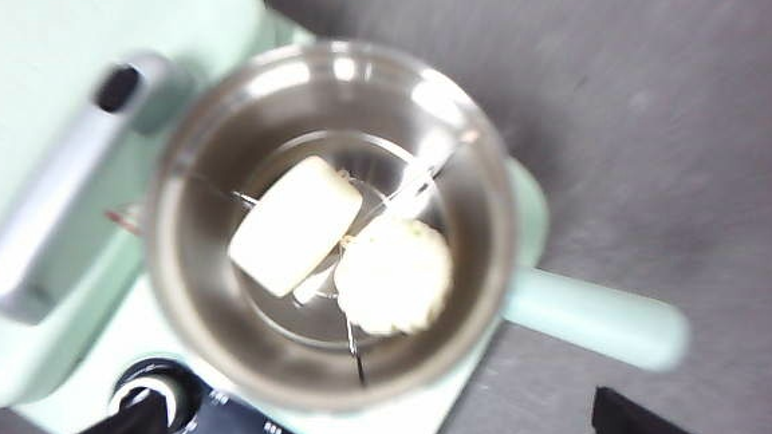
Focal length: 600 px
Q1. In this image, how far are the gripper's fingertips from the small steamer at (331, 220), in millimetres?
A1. roughly 147 millimetres

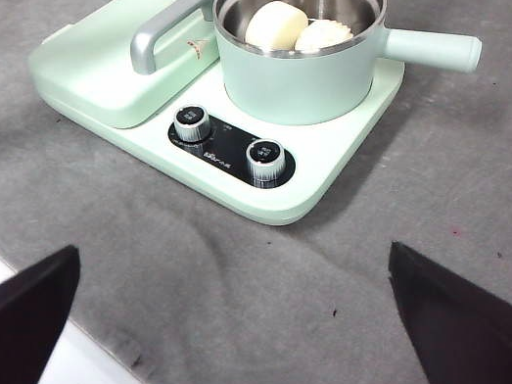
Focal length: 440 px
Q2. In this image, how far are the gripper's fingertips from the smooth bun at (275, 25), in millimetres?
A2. roughly 329 millimetres

